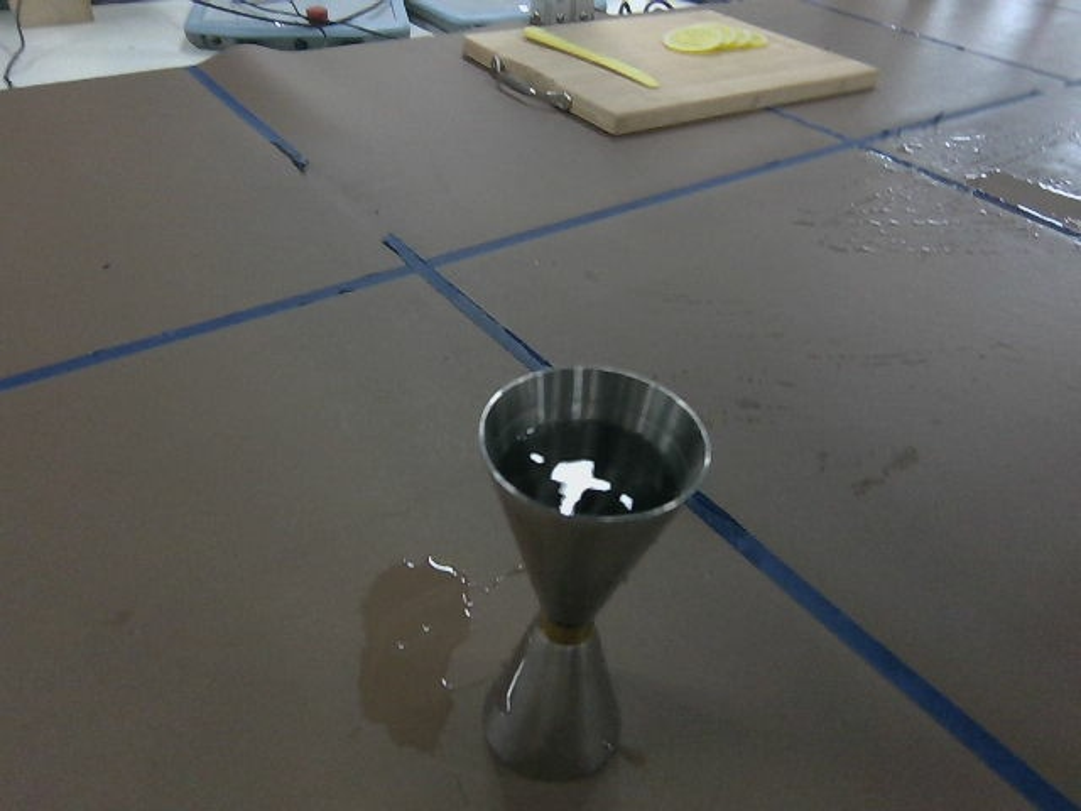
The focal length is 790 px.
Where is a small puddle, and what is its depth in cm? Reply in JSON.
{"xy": [407, 649], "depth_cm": 25.6}
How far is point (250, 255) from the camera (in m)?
0.44
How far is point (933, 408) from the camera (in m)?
0.37
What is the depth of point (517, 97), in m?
0.66
